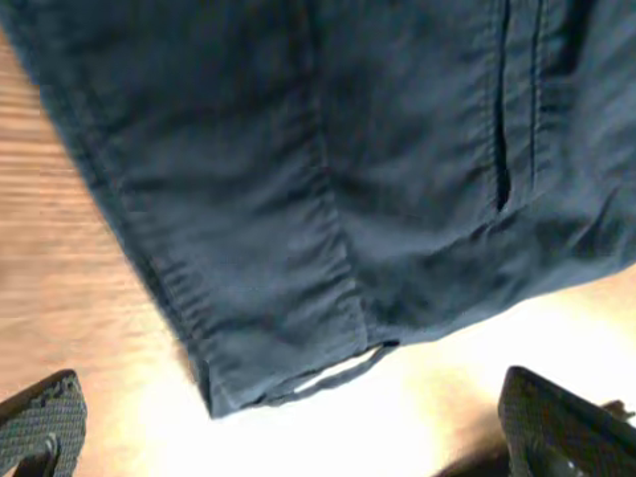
Q: Estimate the camera's range to the surface at (233, 236). Report lengths in inches. A rough figure will do.
A: 5 in
Q: i need the depth for the surface at (232, 172)
Report lengths in inches. A rough figure will do.
A: 4 in
Q: I'd like the distance from the camera to the surface at (555, 227). Report lengths in inches. A rough figure will do.
A: 8 in
Q: What's the camera's distance to the surface at (380, 199) in inches? A rough figure will do.
A: 6 in
